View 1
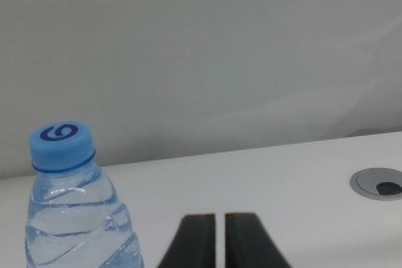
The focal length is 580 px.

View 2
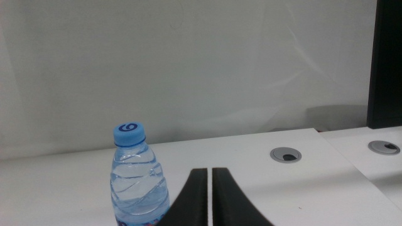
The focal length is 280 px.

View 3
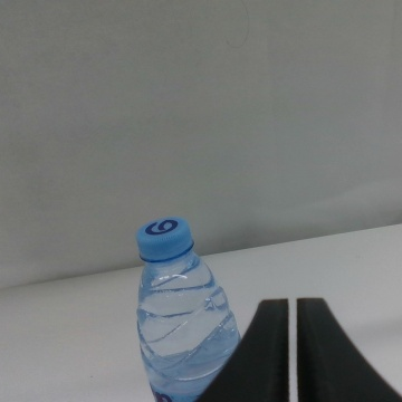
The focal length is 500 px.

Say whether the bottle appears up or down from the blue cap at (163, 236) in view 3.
down
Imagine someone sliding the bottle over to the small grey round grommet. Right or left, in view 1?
right
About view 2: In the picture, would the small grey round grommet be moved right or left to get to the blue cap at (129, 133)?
left
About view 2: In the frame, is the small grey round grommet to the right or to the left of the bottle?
right
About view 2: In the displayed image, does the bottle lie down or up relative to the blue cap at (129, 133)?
down
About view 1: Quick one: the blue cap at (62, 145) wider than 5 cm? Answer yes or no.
no
